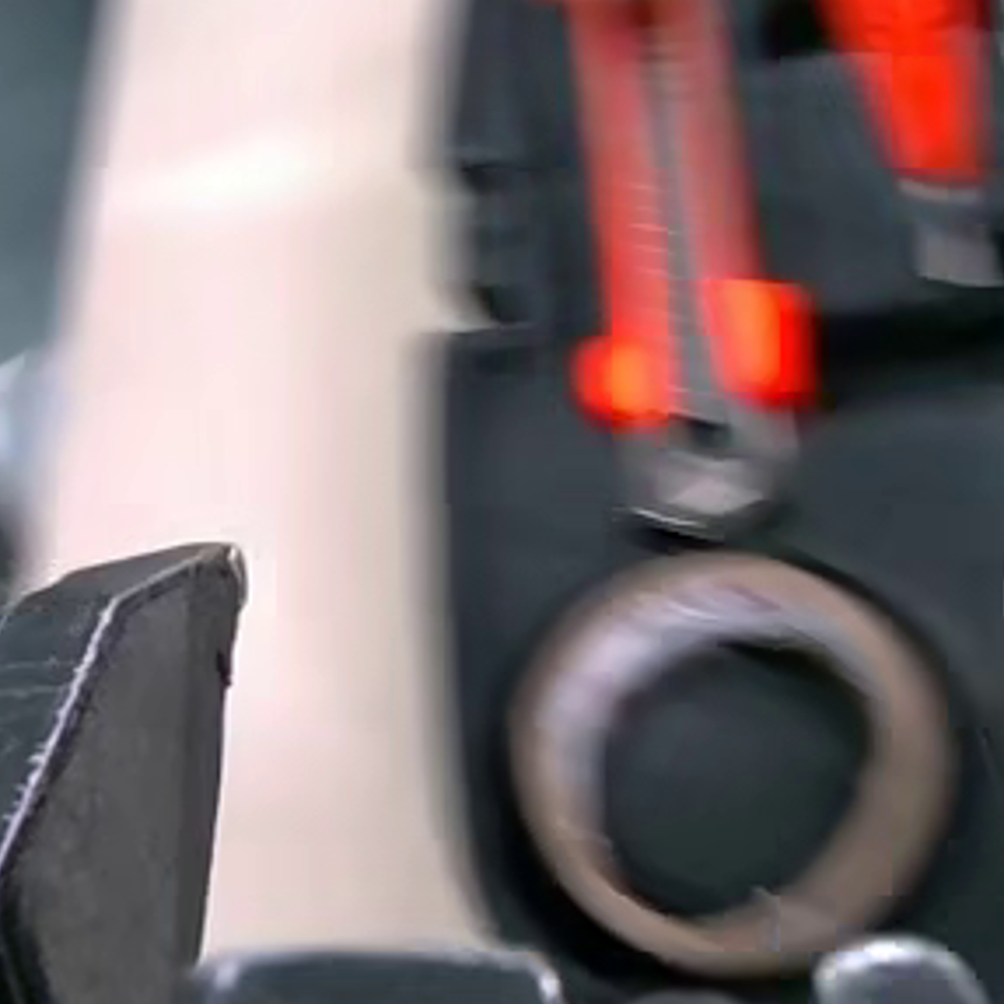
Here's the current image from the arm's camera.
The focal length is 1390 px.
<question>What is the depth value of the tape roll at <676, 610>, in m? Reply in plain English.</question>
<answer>The distance between the lens and the tape roll at <676, 610> is 0.176 m.</answer>
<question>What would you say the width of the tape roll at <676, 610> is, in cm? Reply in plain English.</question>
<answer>From the image, the width of the tape roll at <676, 610> is estimated at 5.5 cm.</answer>
